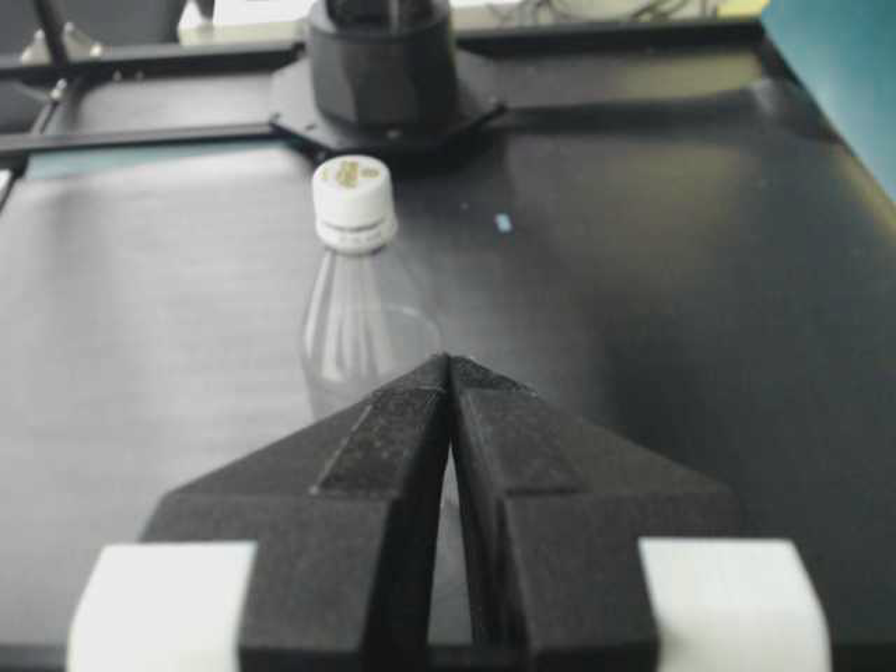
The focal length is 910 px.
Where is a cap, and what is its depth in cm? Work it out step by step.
Location: (356, 223)
Edge pixels: (347, 156), (360, 253)
Size in pixels = √((360 - 347)² + (253 - 156)²) = 98 px
True size ≈ 4.0 cm
Distance from the camera = focal length × true size / size in pixels = 910 × 4.0 / 98 = 37.1 cm
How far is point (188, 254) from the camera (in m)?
0.68
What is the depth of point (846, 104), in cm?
75.0
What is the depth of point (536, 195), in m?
0.71
